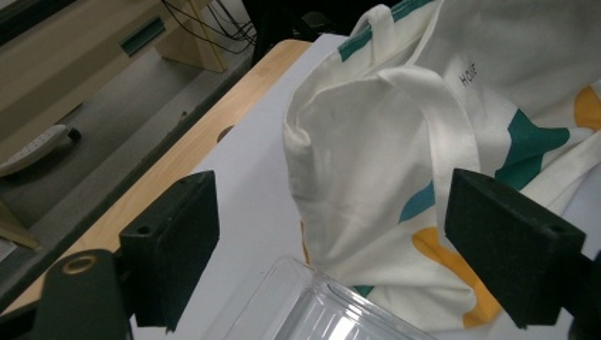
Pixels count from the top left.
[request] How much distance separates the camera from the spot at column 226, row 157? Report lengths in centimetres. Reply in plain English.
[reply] Maybe 41.9cm.
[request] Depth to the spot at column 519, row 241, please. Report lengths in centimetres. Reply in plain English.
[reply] It's 6.9cm away.
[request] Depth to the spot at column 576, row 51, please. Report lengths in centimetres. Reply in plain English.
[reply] Close to 25.4cm.
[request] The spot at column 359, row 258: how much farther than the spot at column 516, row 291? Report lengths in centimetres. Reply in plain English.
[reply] By about 17.1cm.
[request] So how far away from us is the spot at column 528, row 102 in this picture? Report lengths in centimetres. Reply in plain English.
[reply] Roughly 27.2cm from the viewpoint.
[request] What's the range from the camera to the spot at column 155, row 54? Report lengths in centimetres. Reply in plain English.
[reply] That's 195.2cm.
